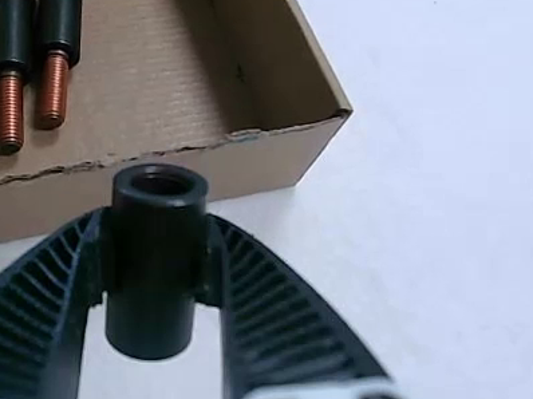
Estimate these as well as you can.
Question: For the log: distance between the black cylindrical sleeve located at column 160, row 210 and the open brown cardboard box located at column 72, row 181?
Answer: About 2.5in.

